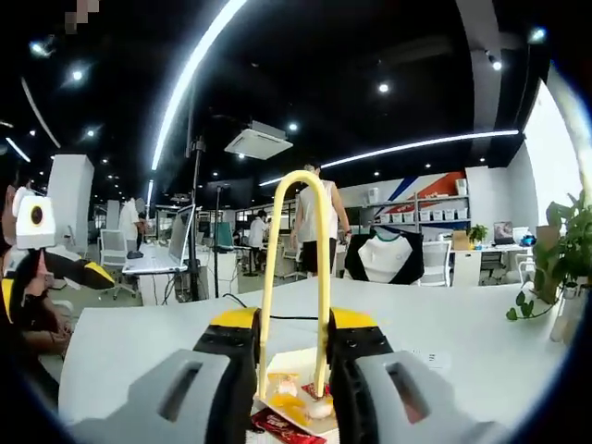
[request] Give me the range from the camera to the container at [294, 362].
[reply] 0.28 metres
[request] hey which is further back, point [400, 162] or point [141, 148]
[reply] point [400, 162]
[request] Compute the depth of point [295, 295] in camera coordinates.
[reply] 0.76 metres
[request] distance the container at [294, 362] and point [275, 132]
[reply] 3.18 metres
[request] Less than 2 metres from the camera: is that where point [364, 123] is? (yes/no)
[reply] no
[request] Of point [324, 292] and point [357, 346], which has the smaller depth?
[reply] point [357, 346]
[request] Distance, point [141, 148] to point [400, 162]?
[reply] 6.27 metres
